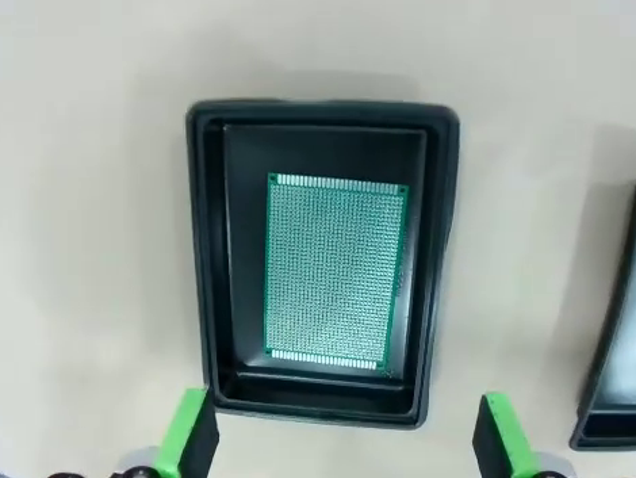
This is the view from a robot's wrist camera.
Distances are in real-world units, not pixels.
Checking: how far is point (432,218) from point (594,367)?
6 inches

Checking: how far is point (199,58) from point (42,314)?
9 inches

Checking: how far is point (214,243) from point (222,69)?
4 inches

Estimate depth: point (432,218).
10 inches

